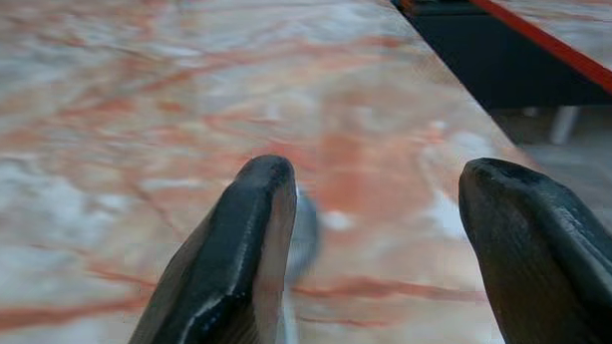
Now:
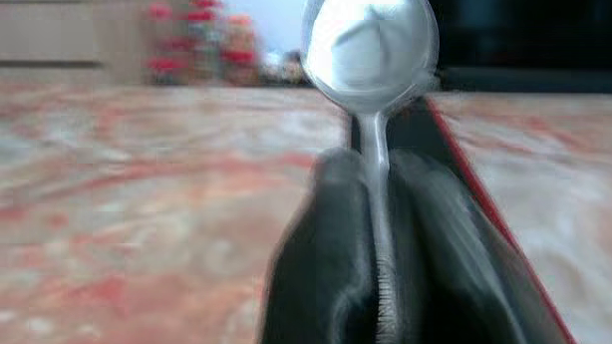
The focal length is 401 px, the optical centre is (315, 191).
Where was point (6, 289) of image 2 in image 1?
[174, 161]
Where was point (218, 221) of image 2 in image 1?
[341, 93]
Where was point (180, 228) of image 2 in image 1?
[309, 101]
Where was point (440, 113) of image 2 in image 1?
out of view
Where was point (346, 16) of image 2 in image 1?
out of view
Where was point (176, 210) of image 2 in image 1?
[291, 88]
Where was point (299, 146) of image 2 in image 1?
[369, 30]
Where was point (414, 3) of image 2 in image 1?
out of view
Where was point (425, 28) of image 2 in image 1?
out of view
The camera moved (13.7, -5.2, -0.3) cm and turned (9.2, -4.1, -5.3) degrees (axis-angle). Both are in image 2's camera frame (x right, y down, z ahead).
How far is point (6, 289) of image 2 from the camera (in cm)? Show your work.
Same point in image 1: (174, 161)
Lens distortion: small
With the camera's turn undone = (174, 161) rotated by (-9.2, 4.1, 5.3) degrees = (206, 214)
Parallax in x = 206 - 6 = 200 px
Pixels from centre = 206 - 315 = -109 px
Depth = (focal length * move right - pixels from centre * move ahead) / parallax = (401 * 13.7 - (-109) * (-0.3)) / 200 = (5493.7 - 32.7) / 200 = 5461 / 200 = 27.3 cm
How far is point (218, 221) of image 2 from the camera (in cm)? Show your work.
Same point in image 1: (341, 93)
Lens distortion: small
With the camera's turn undone = (341, 93) rotated by (-9.2, 4.1, 5.3) degrees = (375, 163)
Parallax in x = 375 - 218 = 157 px
Pixels from centre = 375 - 315 = 60 px
Depth = (focal length * move right - pixels from centre * move ahead) / parallax = (401 * 13.7 - 60 * (-0.3)) / 157 = (5493.7 - (-18)) / 157 = 5511.7 / 157 = 35.1 cm
